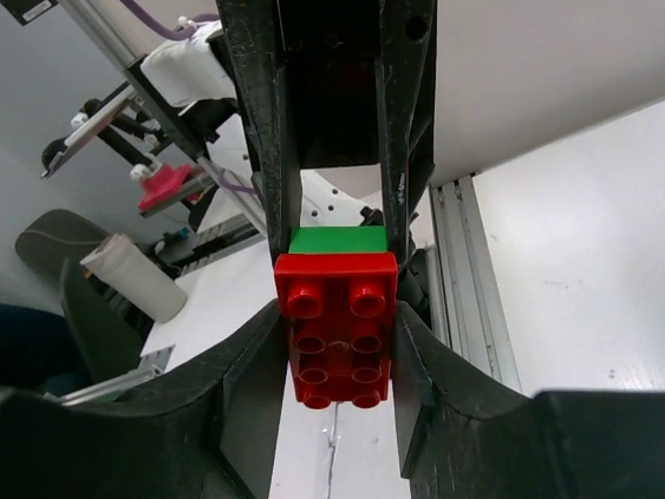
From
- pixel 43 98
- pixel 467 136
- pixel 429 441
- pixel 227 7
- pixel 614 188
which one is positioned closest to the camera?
pixel 429 441

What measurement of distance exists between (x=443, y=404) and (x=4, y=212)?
2.85 m

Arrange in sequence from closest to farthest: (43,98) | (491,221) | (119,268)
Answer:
(491,221) → (119,268) → (43,98)

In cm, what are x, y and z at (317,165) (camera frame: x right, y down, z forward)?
(-0.7, -3.8, 21.3)

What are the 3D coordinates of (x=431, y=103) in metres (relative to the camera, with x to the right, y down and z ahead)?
(0.042, -0.061, 0.191)

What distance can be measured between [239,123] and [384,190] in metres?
0.41

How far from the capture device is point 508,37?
0.64 m

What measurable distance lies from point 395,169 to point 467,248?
0.51 metres

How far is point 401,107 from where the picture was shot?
15.4cm

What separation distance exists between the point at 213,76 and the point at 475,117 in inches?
18.48

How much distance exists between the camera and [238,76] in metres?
0.16

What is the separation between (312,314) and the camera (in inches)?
5.11

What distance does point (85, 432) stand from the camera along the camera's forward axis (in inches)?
1.78

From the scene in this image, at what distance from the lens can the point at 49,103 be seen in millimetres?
2243

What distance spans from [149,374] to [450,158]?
2.043 feet

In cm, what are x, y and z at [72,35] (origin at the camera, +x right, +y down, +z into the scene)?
(-111.7, -92.1, 204.1)

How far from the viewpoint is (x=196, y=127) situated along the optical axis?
50.8cm

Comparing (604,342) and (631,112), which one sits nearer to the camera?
(604,342)

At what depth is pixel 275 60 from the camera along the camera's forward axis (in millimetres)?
162

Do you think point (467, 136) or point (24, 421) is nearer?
point (24, 421)

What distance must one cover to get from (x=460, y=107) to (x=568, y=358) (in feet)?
1.41

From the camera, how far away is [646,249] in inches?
18.74

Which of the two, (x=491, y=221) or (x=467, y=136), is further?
(x=467, y=136)
